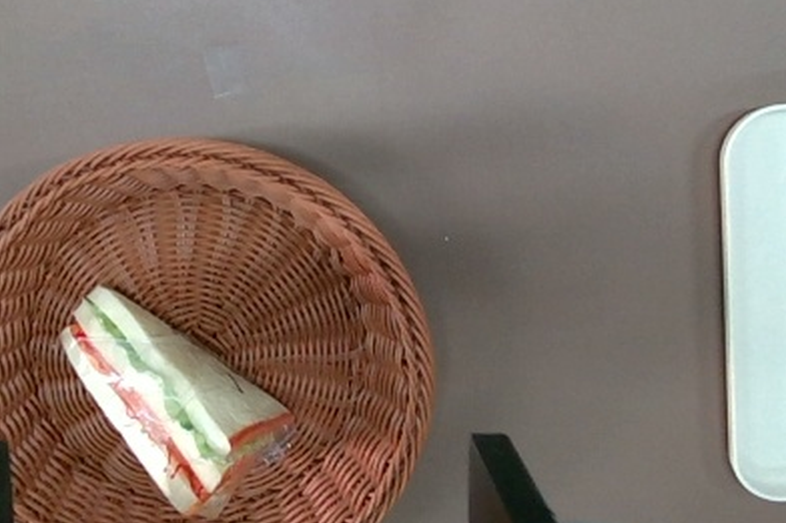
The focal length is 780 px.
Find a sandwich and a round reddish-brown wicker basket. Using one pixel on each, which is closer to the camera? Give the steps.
Sandwich: pixel (171, 395), depth ≈ 42.4 cm
Round reddish-brown wicker basket: pixel (329, 273), depth ≈ 49.5 cm
Compare the depths: 42.4 < 49.5
Answer: sandwich
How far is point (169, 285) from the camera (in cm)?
49.6
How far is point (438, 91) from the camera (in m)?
0.490
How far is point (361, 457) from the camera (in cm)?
49.2
